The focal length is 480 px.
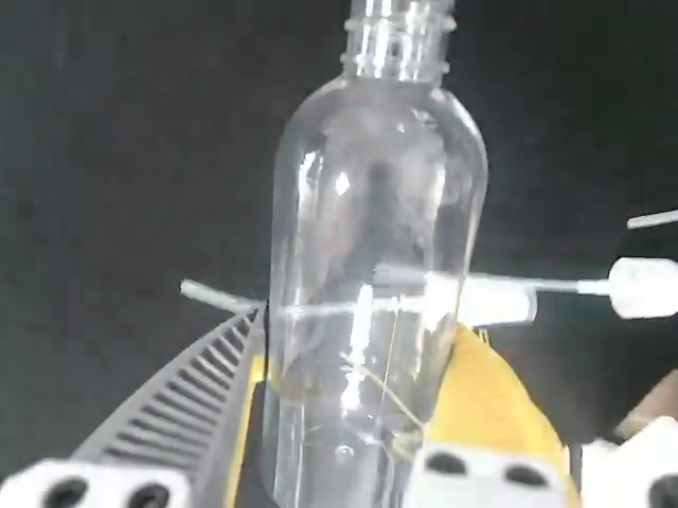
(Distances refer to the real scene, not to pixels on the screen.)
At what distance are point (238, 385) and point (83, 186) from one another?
0.168 metres

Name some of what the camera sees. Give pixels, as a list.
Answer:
- clear bottle (371, 266)

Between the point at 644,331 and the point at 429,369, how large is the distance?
150 millimetres

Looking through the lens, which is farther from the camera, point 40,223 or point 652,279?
point 40,223

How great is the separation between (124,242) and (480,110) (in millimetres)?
170

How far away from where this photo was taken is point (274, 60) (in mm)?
193

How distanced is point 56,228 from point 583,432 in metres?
0.267

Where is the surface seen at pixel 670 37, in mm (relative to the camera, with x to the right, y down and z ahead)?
(121, -74, 168)

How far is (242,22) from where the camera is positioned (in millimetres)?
191

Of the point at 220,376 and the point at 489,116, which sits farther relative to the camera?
the point at 489,116

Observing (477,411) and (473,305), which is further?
(473,305)

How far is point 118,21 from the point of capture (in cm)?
19.9

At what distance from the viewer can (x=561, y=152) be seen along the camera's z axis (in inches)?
7.33

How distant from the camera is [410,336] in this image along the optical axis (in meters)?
0.100

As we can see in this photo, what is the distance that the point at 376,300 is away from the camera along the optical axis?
0.097 metres

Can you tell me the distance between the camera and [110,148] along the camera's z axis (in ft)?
0.712

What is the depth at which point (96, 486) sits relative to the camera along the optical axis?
69 mm

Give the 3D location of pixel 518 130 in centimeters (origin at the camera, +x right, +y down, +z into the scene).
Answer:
(7.4, -4.5, 18.6)
